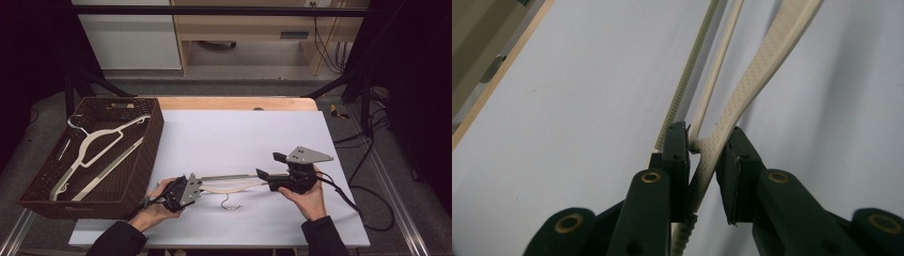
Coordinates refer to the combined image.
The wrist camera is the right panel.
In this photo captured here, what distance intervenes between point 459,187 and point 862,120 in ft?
1.269

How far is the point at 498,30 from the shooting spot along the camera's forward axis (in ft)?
3.833

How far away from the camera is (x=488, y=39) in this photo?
3.763 ft

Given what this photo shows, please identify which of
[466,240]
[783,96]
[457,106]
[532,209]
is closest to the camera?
[783,96]

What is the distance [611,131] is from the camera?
0.197 meters

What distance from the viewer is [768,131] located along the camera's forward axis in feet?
0.461

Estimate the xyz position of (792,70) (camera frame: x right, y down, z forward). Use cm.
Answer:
(7.3, -3.7, 14.8)

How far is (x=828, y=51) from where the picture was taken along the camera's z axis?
0.143m

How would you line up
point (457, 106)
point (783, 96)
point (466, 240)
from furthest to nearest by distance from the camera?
point (457, 106)
point (466, 240)
point (783, 96)

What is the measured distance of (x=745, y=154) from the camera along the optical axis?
0.255 ft

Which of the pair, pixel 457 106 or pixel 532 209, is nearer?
pixel 532 209

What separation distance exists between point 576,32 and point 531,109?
0.109 m

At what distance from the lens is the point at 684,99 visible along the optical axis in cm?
17.7

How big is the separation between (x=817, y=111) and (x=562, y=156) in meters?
0.207

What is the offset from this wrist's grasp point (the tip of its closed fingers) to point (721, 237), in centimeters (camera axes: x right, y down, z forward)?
(1.5, 5.4, 1.6)

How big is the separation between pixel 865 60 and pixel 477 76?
1.514 m

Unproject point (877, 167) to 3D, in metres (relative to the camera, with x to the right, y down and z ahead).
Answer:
(0.097, 0.019, 0.112)

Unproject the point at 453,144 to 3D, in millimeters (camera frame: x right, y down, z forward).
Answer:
(-345, 25, 353)

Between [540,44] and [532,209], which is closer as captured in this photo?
[532,209]

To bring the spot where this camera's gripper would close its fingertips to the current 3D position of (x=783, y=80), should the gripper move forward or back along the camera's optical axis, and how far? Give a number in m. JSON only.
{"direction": "forward", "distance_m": 0.035}

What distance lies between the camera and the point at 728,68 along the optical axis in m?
0.171

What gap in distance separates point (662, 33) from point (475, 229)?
0.265m

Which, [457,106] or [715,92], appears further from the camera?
[457,106]

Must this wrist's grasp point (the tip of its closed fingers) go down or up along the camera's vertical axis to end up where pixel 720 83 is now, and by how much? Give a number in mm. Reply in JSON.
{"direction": "up", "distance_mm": 40}

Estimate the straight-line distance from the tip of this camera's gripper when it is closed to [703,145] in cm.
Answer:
1.8

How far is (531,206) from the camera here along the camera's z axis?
8.06 inches

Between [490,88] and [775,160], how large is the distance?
45.4 centimetres
